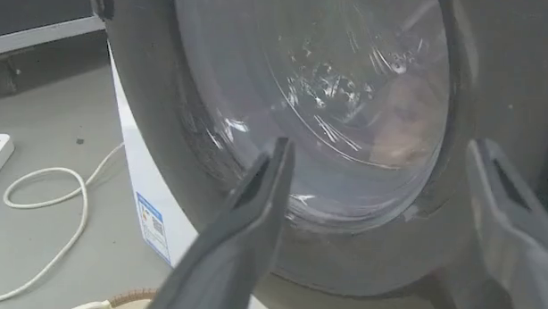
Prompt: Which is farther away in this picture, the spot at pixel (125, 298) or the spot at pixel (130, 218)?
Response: spot at pixel (130, 218)

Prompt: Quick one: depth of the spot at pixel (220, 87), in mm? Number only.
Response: 464

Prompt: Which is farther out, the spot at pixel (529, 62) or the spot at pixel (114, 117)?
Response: spot at pixel (114, 117)

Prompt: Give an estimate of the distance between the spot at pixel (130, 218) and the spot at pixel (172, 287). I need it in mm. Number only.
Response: 825

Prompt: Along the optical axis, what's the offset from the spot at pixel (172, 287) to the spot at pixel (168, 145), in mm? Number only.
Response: 409

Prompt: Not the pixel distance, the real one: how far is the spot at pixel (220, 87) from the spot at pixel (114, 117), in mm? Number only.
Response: 746

